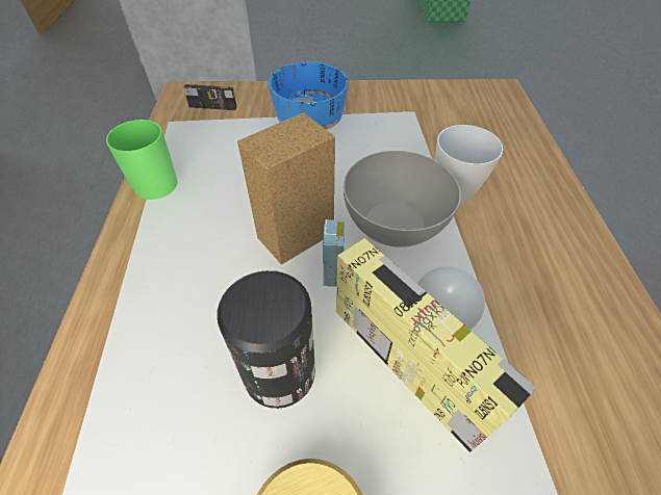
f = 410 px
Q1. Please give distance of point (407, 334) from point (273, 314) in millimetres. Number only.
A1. 108

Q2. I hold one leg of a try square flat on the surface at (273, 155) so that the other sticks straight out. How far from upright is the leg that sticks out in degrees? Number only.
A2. 0

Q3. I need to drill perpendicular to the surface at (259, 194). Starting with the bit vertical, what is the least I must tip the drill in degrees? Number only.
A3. 90

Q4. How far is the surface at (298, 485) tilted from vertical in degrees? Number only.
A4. 90

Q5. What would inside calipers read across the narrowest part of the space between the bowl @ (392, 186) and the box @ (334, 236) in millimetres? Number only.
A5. 21

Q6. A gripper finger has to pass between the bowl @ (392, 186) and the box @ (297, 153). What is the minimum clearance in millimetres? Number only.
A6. 11

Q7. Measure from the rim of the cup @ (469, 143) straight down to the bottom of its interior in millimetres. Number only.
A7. 70

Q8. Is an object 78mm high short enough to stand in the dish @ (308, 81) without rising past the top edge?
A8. No.

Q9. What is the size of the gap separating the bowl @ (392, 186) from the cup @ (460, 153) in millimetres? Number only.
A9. 5

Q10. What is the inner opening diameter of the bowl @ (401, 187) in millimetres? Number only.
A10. 125

